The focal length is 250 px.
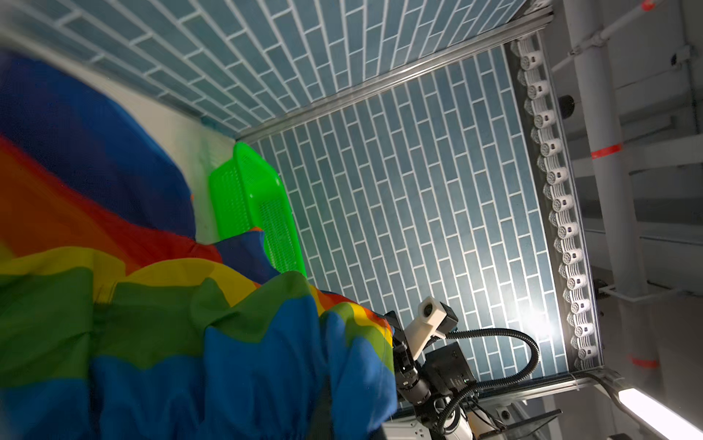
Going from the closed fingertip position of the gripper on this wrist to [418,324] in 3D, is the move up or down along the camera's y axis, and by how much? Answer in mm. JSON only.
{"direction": "down", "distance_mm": 66}

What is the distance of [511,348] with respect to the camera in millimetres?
855

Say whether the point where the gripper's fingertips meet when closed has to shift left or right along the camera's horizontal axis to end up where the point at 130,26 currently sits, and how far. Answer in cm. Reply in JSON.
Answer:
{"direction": "left", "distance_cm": 30.1}

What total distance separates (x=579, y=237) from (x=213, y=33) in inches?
41.43

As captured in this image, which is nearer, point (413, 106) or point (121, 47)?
point (121, 47)

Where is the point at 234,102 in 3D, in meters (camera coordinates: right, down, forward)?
(-0.270, -0.317, 0.614)

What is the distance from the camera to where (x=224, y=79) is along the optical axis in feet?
1.715

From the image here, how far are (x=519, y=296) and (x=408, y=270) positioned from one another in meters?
0.370

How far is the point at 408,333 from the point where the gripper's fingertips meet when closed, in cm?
29.9

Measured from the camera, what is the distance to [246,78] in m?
0.548

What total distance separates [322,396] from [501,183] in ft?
2.842

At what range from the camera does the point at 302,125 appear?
0.789m

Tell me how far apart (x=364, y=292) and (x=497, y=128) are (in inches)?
24.95

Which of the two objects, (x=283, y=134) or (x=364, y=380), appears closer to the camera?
(x=364, y=380)

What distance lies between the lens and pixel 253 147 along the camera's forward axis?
81.3 centimetres

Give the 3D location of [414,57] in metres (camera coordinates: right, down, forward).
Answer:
(0.202, -0.475, 0.688)

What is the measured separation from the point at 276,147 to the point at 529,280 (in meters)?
0.920

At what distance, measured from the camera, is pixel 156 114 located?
1.473 feet

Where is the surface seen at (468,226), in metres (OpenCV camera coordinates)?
(0.405, -0.037, 0.790)

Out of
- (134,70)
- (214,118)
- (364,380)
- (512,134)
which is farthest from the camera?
(512,134)

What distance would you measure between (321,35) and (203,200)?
0.395 meters

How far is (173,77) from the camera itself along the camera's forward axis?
0.468 meters

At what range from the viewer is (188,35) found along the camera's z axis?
39.3 cm

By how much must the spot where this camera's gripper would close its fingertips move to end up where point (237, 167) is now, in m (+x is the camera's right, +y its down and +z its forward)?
(-0.220, -0.189, 0.419)

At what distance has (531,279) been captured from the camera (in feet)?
2.611

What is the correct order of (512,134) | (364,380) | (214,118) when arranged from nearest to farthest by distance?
(364,380), (214,118), (512,134)
